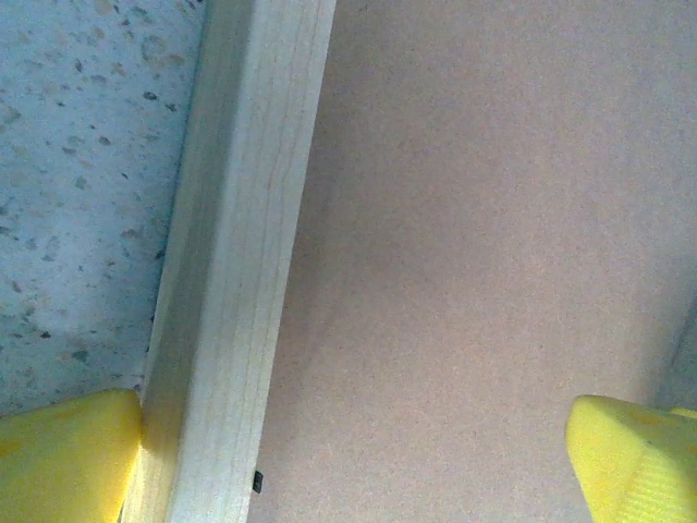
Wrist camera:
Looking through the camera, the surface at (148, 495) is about 0.087 m away.
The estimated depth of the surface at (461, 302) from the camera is 0.167 m.
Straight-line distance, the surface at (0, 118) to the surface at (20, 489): 0.062 m.
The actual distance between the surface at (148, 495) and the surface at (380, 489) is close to 0.097 m.
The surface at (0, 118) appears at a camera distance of 0.075 m.
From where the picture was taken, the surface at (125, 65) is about 0.087 m away.
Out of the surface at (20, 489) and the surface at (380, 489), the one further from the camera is the surface at (380, 489).
